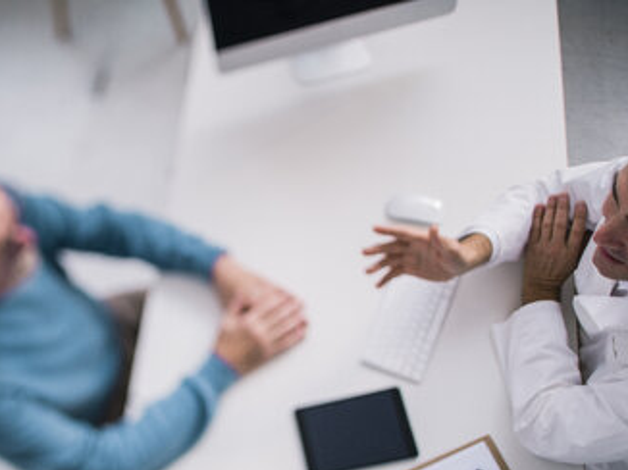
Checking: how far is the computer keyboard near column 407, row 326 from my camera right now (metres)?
about 1.403 metres

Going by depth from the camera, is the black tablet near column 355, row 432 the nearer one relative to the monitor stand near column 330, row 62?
yes

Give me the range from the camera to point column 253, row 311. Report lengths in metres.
about 1.377 metres

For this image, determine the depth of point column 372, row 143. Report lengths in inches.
about 61.2 inches

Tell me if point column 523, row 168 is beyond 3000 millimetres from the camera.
no

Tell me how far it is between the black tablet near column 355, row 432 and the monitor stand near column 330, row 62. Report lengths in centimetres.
about 75.7 centimetres

